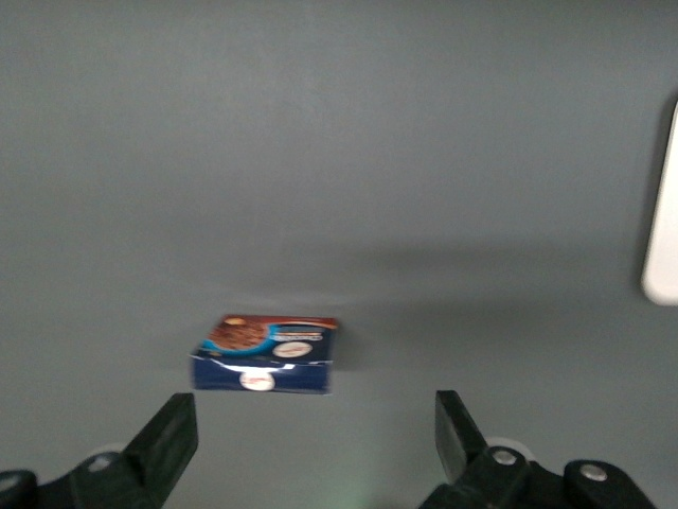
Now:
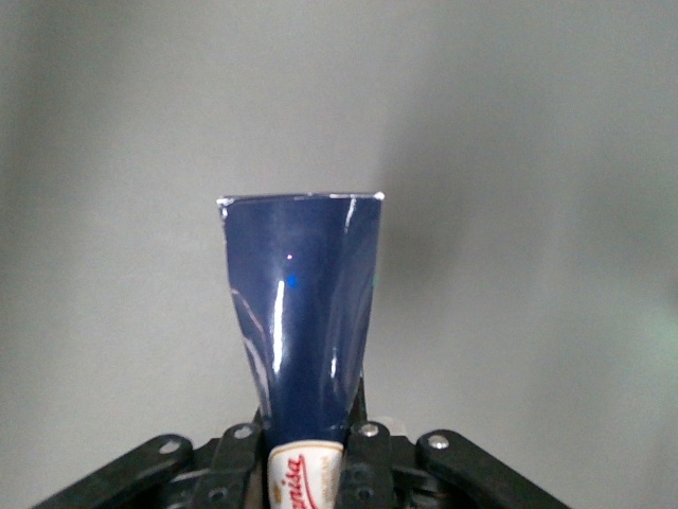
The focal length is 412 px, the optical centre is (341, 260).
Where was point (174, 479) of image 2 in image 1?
on the gripper
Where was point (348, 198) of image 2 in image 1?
moved
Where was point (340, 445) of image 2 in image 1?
moved
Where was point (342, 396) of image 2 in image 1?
moved
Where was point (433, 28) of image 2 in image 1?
out of view
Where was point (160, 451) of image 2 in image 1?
on the gripper
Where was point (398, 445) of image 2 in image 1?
on the gripper
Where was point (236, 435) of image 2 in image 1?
on the gripper
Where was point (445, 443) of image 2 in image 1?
on the gripper
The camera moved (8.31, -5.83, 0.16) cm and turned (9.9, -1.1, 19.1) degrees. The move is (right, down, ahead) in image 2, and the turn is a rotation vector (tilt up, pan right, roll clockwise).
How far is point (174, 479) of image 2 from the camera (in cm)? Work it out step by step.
In image 1: it moves with the camera, so can't triangulate
Depth by eye ≈ 10.5 cm
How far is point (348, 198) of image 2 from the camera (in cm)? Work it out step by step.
In image 1: it moved, so can't triangulate
Depth by eye ≈ 11.8 cm
